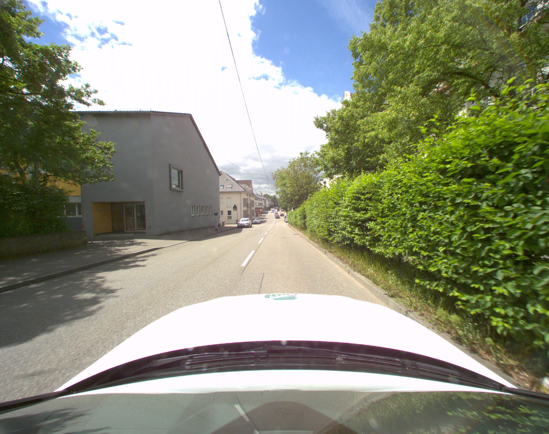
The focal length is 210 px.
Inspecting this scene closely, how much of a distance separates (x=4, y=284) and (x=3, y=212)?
5.80 m

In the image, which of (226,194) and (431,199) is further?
(226,194)

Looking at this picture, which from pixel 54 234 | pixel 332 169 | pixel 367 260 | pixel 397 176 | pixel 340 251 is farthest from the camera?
pixel 332 169

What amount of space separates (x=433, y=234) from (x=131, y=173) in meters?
19.9

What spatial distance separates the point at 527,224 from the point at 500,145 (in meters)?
0.65

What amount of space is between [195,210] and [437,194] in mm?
25592

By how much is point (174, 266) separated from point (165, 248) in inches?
209

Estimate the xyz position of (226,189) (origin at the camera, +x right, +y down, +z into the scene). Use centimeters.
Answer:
(-1198, -591, 4707)

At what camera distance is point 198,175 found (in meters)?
26.1

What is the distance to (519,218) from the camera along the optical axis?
1678mm

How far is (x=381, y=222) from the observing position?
3.98 metres

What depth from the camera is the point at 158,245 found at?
11.8 m

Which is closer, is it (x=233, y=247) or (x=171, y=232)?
(x=233, y=247)

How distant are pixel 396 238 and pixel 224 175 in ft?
170

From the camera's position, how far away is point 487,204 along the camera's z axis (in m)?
1.99

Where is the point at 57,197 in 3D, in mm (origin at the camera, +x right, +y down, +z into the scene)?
(-10178, -847, 9485)

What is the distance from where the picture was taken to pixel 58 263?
23.1 feet

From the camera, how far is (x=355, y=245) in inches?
273

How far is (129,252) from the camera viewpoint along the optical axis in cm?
916

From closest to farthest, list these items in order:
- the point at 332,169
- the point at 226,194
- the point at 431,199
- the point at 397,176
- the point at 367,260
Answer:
the point at 431,199 < the point at 397,176 < the point at 367,260 < the point at 332,169 < the point at 226,194

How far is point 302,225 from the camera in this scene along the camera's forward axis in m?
18.3

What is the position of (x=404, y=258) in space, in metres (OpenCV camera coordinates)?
(1.91, 0.64, 3.10)

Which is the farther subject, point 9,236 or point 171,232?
point 171,232
